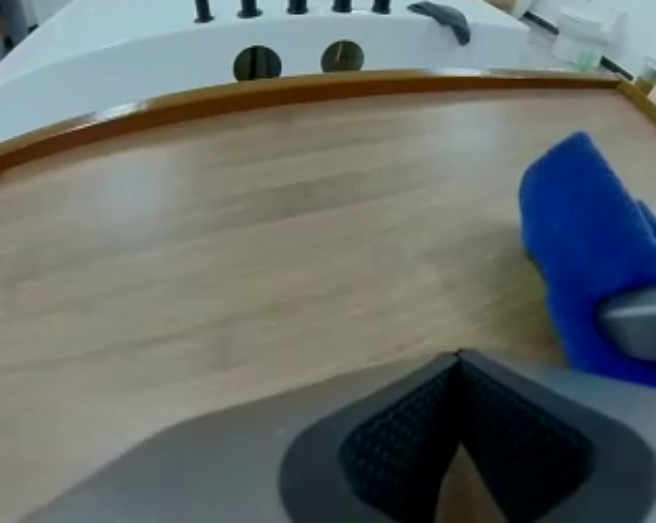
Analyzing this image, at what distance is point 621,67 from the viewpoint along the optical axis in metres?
1.702

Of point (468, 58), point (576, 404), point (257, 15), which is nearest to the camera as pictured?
point (576, 404)

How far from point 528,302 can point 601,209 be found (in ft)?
0.185

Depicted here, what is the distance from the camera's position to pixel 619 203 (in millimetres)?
84

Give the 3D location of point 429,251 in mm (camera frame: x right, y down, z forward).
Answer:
(47, -4, 144)

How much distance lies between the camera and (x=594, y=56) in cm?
169.9

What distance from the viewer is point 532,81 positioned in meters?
0.205

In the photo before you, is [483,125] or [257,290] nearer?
[257,290]

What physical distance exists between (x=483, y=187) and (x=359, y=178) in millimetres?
72

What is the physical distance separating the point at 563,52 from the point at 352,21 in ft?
8.577

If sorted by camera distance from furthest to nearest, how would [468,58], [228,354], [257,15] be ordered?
[468,58] > [257,15] > [228,354]

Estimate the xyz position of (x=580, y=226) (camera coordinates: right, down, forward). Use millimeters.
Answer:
(96, -11, 95)

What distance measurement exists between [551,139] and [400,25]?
25.67 inches

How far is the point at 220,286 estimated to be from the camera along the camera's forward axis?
14.5 cm

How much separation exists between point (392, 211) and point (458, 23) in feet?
2.548

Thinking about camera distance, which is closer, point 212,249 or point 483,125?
point 212,249

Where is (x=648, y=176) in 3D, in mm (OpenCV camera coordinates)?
(248, -59, 155)

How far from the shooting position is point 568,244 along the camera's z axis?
9.9 centimetres

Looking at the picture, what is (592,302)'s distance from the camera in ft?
0.317

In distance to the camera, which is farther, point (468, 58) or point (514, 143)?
point (468, 58)

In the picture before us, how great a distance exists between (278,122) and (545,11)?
415.3 cm

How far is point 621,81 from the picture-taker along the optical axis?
210mm

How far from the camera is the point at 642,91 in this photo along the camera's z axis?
0.196m
